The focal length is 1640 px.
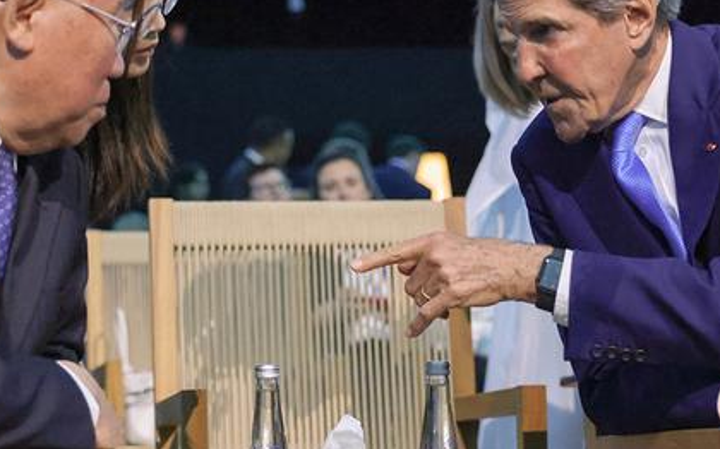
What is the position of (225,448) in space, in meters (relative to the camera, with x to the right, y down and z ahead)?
(-0.27, 0.45, 3.26)

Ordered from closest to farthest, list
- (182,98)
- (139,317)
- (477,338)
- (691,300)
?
(691,300)
(139,317)
(477,338)
(182,98)

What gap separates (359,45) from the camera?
930cm

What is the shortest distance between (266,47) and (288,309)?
6104 millimetres

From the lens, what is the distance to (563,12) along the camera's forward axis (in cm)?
234

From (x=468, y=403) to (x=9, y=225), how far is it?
122 cm

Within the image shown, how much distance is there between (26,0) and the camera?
188cm

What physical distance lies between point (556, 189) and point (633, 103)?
0.17 meters

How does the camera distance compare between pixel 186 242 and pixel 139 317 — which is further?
pixel 139 317

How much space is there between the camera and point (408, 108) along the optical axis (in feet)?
30.4

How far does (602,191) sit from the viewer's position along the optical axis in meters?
2.41

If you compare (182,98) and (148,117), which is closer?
(148,117)

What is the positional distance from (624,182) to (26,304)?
0.90 m

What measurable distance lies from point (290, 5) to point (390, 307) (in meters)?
6.09

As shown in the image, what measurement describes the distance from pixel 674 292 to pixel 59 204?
0.82 m

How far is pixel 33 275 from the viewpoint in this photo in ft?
6.54

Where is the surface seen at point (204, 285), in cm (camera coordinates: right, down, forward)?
(-31, 12, 328)

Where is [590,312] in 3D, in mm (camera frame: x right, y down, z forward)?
(313, 120, 2237)

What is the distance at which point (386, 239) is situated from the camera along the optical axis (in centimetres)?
333

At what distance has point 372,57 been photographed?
30.5 ft

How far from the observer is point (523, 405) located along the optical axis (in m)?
2.68

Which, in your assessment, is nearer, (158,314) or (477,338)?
(158,314)

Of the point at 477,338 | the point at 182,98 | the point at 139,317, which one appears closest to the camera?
the point at 139,317
